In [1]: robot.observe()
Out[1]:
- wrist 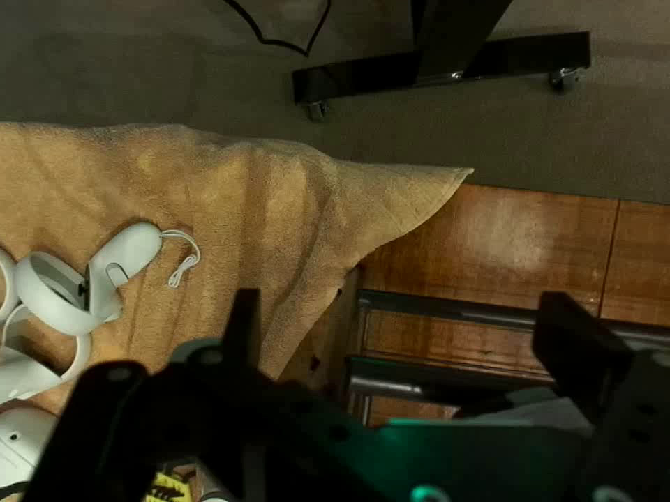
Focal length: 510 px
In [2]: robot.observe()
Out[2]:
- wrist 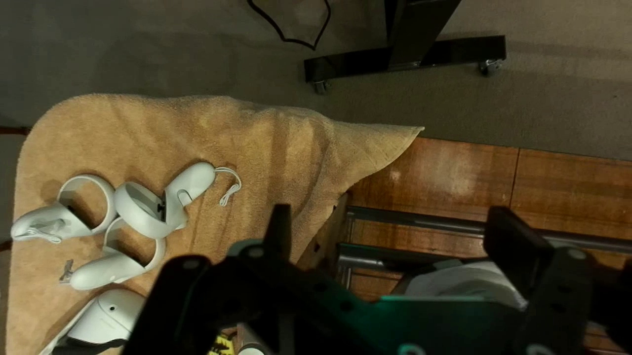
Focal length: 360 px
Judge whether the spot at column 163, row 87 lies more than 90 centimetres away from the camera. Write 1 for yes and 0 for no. 1
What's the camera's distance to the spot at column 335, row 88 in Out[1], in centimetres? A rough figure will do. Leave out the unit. 117
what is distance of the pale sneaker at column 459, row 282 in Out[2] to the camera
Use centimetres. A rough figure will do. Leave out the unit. 17
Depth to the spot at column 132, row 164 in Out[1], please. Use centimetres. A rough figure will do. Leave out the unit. 51
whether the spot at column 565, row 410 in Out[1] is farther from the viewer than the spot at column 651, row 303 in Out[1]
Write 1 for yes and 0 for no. 0
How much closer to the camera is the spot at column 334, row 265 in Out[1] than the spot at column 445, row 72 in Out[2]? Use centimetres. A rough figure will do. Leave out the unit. 74
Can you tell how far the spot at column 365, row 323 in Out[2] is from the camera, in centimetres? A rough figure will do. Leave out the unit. 8
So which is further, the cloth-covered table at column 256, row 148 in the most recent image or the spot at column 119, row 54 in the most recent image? spot at column 119, row 54 in the most recent image
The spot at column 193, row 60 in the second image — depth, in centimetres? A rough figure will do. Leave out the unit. 133
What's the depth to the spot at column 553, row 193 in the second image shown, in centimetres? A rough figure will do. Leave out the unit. 51
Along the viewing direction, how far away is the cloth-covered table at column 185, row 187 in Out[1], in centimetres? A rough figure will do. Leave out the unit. 51
